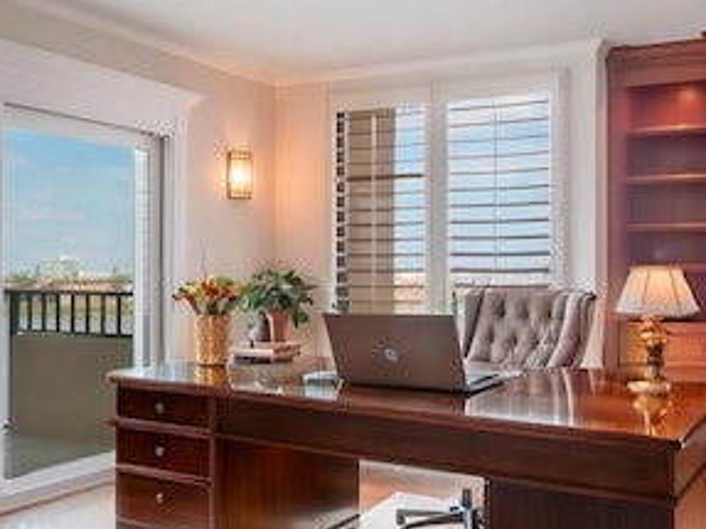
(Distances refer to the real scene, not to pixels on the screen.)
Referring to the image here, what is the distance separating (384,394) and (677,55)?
12.1 feet

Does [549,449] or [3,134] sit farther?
[3,134]

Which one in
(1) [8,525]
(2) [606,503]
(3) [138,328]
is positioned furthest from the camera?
(3) [138,328]

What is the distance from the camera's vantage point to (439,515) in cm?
373

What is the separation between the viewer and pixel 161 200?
508 cm

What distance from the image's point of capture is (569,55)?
199 inches

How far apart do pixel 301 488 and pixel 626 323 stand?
288cm

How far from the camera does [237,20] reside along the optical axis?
182 inches

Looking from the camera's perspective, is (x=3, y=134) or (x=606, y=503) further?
(x=3, y=134)

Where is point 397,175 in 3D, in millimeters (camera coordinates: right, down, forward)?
(306, -597, 5640)

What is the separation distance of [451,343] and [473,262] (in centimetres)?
307

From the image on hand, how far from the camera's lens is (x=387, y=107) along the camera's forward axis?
5.65 m

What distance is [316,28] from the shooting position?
4.75 metres

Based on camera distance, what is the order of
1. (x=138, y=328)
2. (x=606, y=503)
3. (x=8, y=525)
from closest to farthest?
(x=606, y=503)
(x=8, y=525)
(x=138, y=328)

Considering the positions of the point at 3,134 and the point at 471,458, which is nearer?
the point at 471,458

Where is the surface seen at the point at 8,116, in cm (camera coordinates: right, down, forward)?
(-169, -73, 422)

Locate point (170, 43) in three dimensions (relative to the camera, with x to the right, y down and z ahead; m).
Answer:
(-1.07, -1.31, 5.02)

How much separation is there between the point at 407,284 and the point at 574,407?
344 cm

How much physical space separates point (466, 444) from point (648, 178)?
11.6ft

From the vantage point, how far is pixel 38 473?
14.4 ft

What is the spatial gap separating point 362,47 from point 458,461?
357cm

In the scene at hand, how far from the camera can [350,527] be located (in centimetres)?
352

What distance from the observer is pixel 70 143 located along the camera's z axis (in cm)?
460
